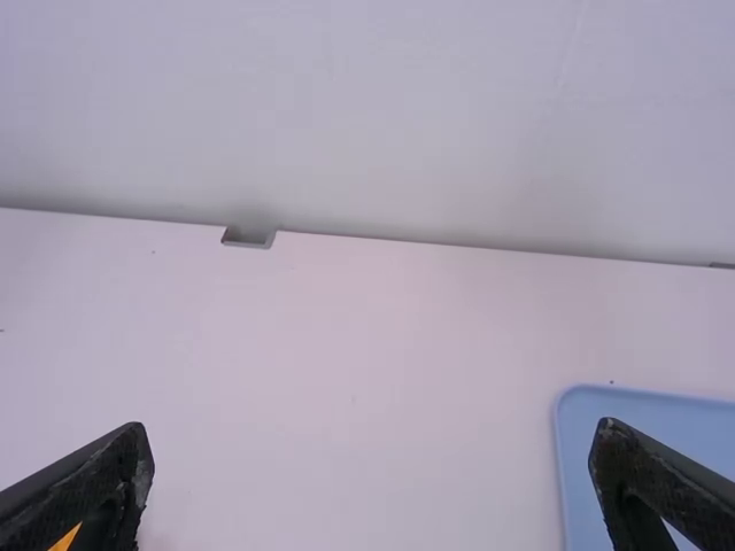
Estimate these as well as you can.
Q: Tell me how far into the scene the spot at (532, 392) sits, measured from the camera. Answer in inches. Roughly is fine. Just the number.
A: 17
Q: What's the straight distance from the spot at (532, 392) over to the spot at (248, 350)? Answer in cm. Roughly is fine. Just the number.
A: 29
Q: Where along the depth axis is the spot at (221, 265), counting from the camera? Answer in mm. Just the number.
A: 537
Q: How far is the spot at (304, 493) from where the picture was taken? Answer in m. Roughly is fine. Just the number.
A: 0.38
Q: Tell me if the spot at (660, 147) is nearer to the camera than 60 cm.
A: Yep
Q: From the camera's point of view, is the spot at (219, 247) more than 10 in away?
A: Yep
